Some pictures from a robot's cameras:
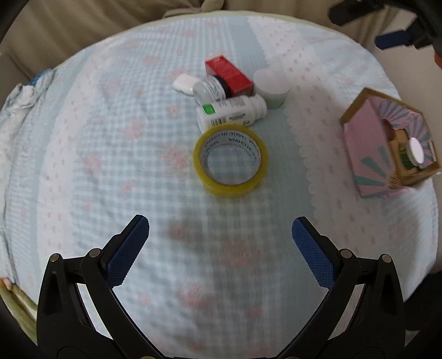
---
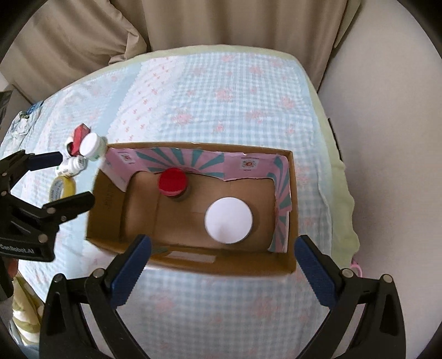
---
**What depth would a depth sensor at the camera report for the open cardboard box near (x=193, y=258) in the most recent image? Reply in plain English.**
It's about 205 mm away.

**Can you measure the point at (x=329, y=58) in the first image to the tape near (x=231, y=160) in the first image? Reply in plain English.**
Approximately 434 mm.

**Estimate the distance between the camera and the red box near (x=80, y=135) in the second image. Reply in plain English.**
I'd estimate 334 mm.

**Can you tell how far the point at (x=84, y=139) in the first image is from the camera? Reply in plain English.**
Roughly 261 mm from the viewpoint.

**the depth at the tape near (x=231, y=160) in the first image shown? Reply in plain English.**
Around 239 mm.

